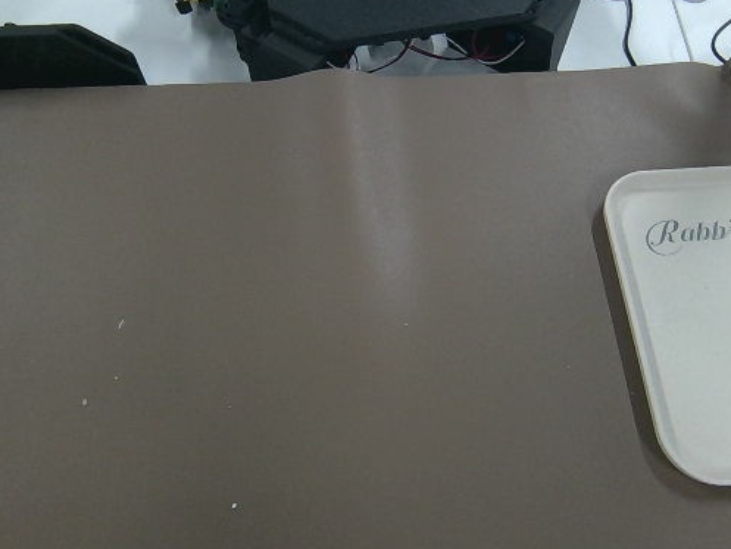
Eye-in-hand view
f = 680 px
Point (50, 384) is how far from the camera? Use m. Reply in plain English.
Relative to the camera, point (50, 384) sits at a depth of 0.442 m.
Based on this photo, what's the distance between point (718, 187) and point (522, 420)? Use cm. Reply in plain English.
The Euclidean distance from point (718, 187) to point (522, 420) measures 23.6 cm.
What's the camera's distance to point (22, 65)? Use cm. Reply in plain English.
Point (22, 65) sits 53.6 cm from the camera.
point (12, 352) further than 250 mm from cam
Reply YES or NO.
YES.
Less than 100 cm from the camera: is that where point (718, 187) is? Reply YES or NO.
YES.
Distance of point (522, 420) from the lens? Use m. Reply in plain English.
The camera sees point (522, 420) at a depth of 0.432 m.
